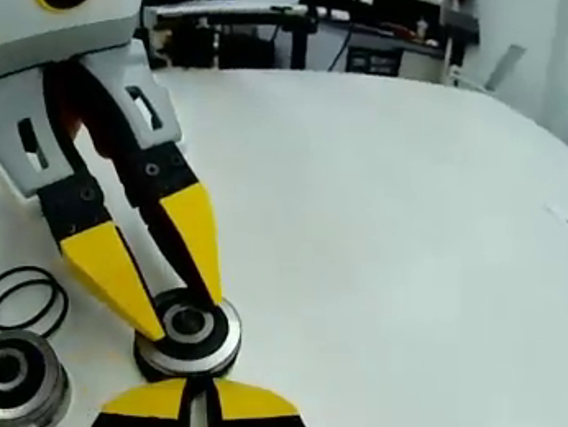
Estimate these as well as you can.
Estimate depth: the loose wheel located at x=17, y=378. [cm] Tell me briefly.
Measured from the camera, the loose wheel located at x=17, y=378 is 8.6 centimeters away.
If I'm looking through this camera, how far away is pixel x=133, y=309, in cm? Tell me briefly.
Seen from the camera, pixel x=133, y=309 lies at a depth of 10.8 centimeters.
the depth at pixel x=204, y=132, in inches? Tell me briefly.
The camera is separated from pixel x=204, y=132 by 11.9 inches.
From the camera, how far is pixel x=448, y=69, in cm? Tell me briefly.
The distance from the camera to pixel x=448, y=69 is 177.4 centimeters.
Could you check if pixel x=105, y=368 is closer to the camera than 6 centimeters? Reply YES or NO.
NO
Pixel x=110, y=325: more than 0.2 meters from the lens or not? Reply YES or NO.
NO
